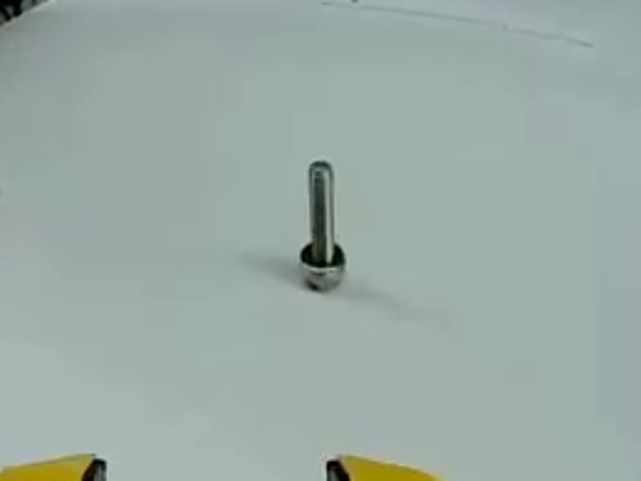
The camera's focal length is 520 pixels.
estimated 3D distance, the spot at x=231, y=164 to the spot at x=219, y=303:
11 cm
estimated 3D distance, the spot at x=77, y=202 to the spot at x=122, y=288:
9 cm
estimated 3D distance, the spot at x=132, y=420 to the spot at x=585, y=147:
32 cm
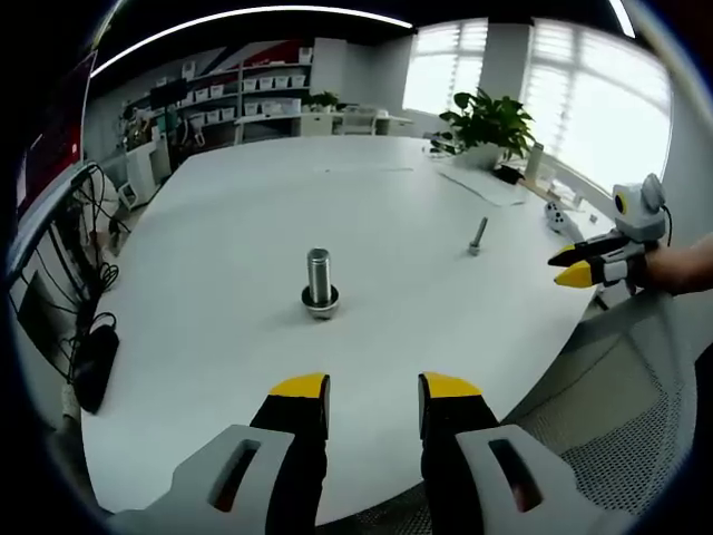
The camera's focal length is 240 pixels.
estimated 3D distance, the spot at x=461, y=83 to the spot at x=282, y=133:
340 cm
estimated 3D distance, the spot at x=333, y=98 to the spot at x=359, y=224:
327 cm
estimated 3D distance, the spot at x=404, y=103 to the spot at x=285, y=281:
450 cm
